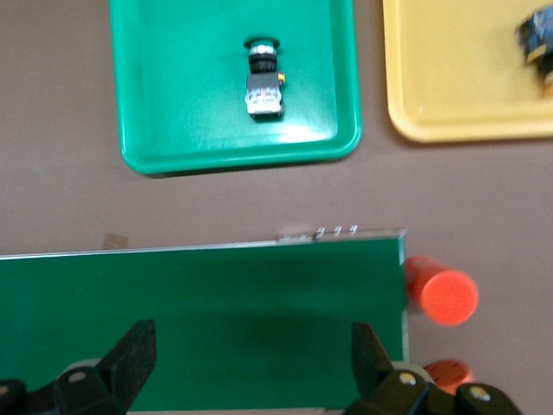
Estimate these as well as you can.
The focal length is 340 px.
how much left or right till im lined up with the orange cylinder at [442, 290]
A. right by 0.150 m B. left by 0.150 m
A
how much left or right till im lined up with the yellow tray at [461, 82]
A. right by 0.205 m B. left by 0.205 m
A
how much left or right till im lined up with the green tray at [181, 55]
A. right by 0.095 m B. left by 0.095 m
B
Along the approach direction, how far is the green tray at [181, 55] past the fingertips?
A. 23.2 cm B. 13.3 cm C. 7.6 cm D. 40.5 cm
A
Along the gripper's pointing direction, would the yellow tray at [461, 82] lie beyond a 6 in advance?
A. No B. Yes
B
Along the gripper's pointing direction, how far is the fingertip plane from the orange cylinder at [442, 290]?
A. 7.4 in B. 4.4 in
B
